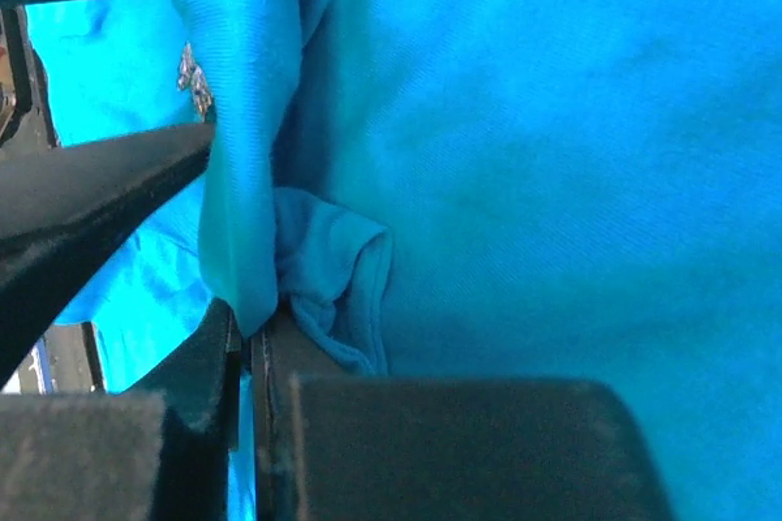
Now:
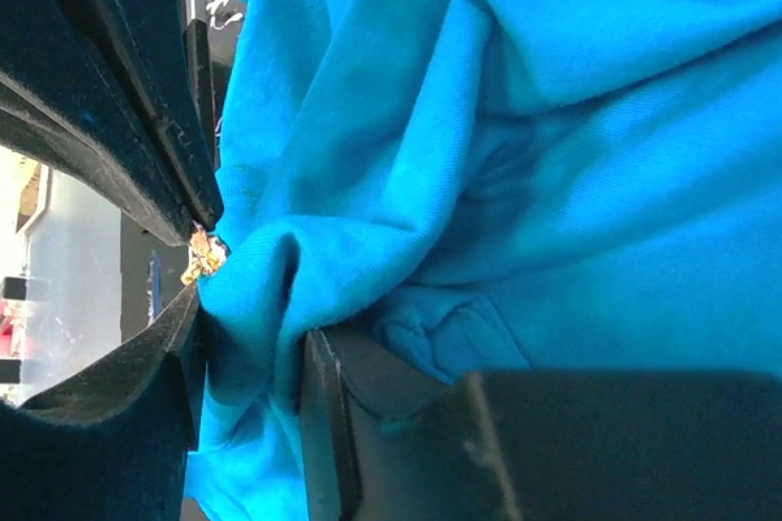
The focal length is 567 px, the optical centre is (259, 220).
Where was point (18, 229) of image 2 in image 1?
out of view
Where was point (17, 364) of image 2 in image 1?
out of view
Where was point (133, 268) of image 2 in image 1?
out of view
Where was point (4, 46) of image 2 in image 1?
out of view
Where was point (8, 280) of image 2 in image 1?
out of view
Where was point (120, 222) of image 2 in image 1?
out of view
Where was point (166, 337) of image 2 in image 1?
on the gripper
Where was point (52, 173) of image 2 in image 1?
out of view
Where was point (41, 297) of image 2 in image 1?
out of view
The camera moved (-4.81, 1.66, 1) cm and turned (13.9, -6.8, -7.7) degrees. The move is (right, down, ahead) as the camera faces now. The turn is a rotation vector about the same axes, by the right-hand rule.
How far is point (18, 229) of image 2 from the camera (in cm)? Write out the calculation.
Same point in image 1: out of view, so can't triangulate
Depth ≈ 78.8 cm
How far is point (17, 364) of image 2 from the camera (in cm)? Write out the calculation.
Same point in image 1: out of view, so can't triangulate
Depth ≈ 69.9 cm
